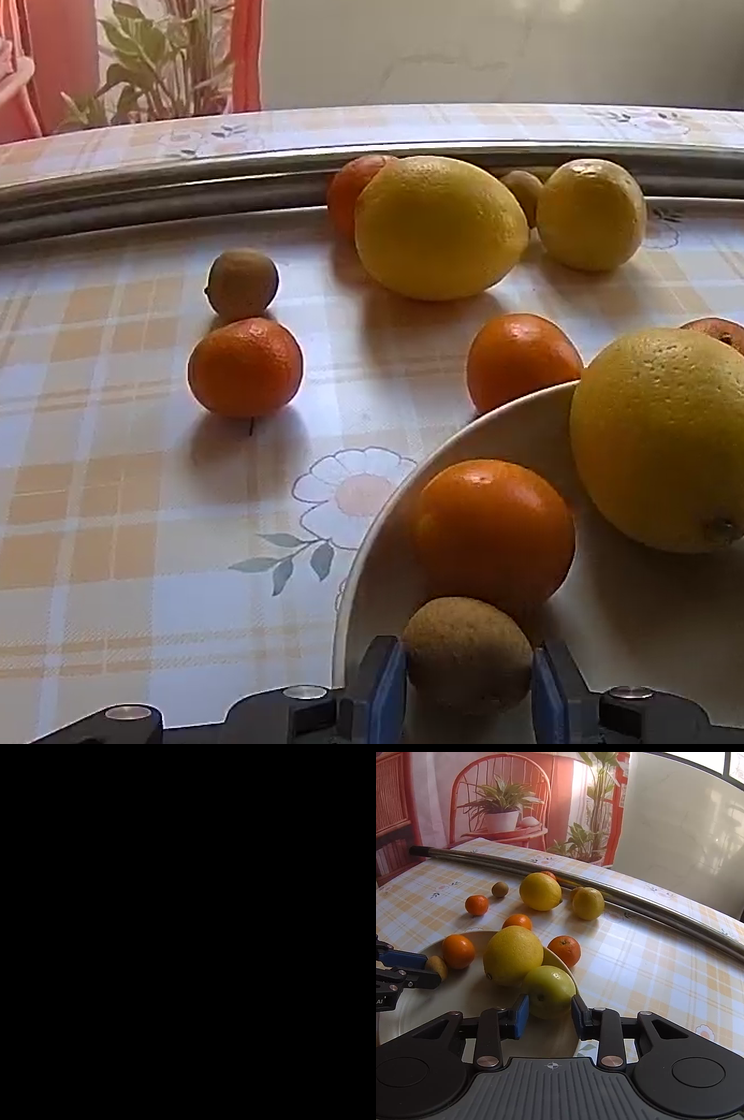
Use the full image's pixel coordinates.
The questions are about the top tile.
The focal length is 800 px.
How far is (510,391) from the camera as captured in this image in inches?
9.26

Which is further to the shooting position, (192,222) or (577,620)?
(192,222)

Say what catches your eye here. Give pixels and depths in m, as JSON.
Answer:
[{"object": "big yellow citrus", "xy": [678, 440], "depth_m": 0.177}, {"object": "brown kiwi", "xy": [468, 655], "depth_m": 0.144}, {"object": "mandarin", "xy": [495, 537], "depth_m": 0.172}, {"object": "long metal pole", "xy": [50, 214], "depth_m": 0.344}]

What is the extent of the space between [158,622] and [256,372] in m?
0.079

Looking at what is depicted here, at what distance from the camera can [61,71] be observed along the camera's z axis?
2.722ft

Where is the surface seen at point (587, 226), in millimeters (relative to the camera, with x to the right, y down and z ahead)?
(85, -60, 311)

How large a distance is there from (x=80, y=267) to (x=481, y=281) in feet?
0.567

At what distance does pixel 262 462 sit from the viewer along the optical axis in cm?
23.9

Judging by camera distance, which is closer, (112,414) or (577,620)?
(577,620)

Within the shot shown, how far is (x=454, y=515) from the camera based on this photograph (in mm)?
175

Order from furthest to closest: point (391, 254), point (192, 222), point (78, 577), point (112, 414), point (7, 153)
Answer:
point (7, 153) → point (192, 222) → point (391, 254) → point (112, 414) → point (78, 577)

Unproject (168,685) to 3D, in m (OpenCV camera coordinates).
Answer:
(-0.051, 0.074, 0.180)

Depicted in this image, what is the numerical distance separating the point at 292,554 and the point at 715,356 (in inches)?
4.80

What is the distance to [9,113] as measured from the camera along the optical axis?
0.763m

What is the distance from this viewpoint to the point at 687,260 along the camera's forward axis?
1.107 feet

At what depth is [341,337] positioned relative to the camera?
0.289 meters

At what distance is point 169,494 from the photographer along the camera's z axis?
230 millimetres

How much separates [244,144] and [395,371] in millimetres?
227
